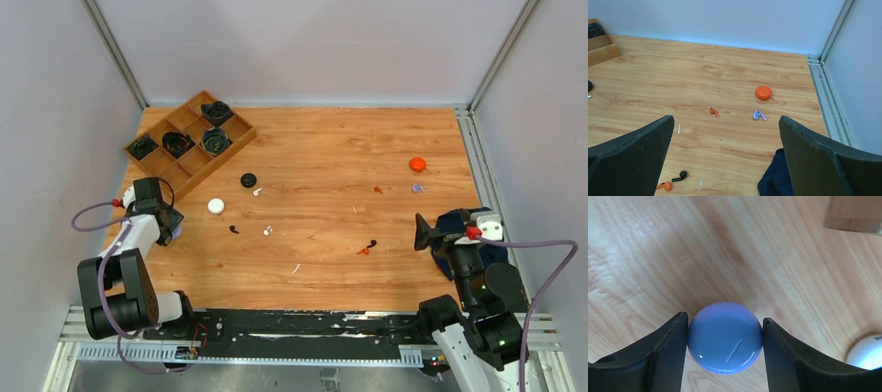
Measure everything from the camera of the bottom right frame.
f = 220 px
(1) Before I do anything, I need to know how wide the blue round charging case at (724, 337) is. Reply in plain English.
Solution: roughly 47 mm
